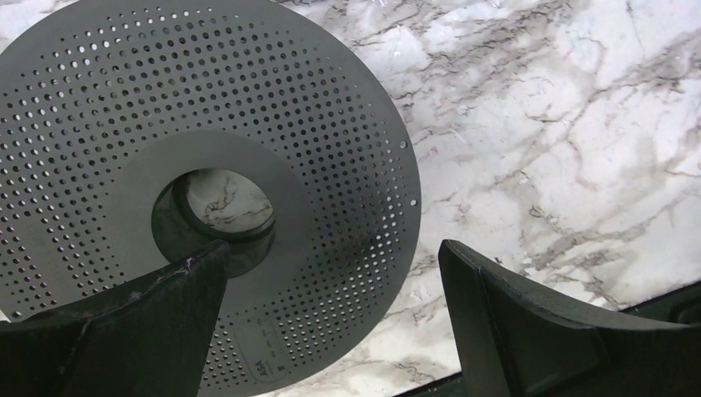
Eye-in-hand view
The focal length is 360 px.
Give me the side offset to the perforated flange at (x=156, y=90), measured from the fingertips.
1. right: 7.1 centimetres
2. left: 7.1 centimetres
2
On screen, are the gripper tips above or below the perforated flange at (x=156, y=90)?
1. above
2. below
2
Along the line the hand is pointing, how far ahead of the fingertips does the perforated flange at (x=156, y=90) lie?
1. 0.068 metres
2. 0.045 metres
2
